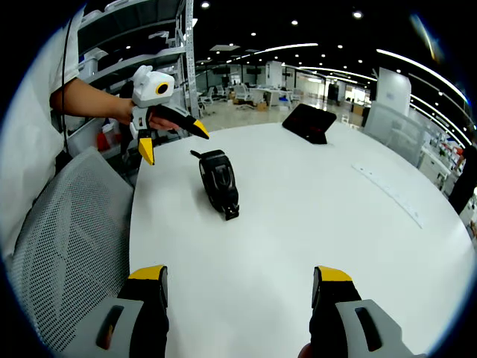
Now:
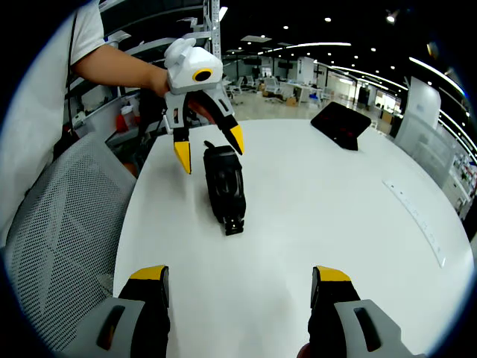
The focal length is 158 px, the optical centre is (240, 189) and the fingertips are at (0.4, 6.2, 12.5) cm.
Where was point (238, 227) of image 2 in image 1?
[235, 211]
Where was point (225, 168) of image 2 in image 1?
[220, 165]
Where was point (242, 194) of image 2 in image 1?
[234, 186]
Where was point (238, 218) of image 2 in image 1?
[233, 205]
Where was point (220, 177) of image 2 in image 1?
[218, 172]
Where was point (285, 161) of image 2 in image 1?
[264, 160]
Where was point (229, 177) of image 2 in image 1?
[224, 172]
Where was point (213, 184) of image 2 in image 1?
[211, 179]
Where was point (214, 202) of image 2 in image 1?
[212, 195]
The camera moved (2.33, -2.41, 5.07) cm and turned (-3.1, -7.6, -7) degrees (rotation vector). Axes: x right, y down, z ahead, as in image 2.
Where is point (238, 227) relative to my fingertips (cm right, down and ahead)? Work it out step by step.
In image 1: (235, 211)
Lens distortion: small
Without the rotation = (235, 211) rotated by (3.1, 7.6, 7) degrees = (254, 203)
Shift in y = 203 - 227 = -24 px
Pixels from centre = 203 - 189 = 14 px
Depth = (focal length × move down - pixels from centre × move ahead) / shift = (158 × (-2.41) - 14 × 5.07) / (-24) = (-380.78 - 70.98) / (-24) = -451.76 / (-24) = 18.8 cm
Right of the camera = (x - centre x) × depth / focal length = (238 - 240) × 18.8 / 158 = -0.2 cm
Down from the camera = (y - centre y) × depth / focal length = (227 - 189) × 18.8 / 158 = 4.5 cm
From the fingertips = (right, down, depth) - fingertips = (-0.2, 4.5, 18.8) - (0.4, 6.2, 12.5) = (-0.6, -1.7, 6.3) cm
Between the fingers? no
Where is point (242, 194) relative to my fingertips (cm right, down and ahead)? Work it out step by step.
In image 1: (234, 186)
Lens distortion: small
Without the rotation = (234, 186) rotated by (3.1, 7.6, 7) degrees = (256, 178)
Shift in y = 178 - 194 = -16 px
Pixels from centre = 178 - 189 = -11 px
Depth = (focal length × move down - pixels from centre × move ahead) / shift = (158 × (-2.41) - (-11) × 5.07) / (-16) = (-380.78 - (-55.77)) / (-16) = -325.01 / (-16) = 20.3 cm
Right of the camera = (x - centre x) × depth / focal length = (242 - 240) × 20.3 / 158 = 0.3 cm
Down from the camera = (y - centre y) × depth / focal length = (194 - 189) × 20.3 / 158 = 0.6 cm
From the fingertips = (right, down, depth) - fingertips = (0.3, 0.6, 20.3) - (0.4, 6.2, 12.5) = (-0.1, -5.6, 7.8) cm
Between the fingers? no
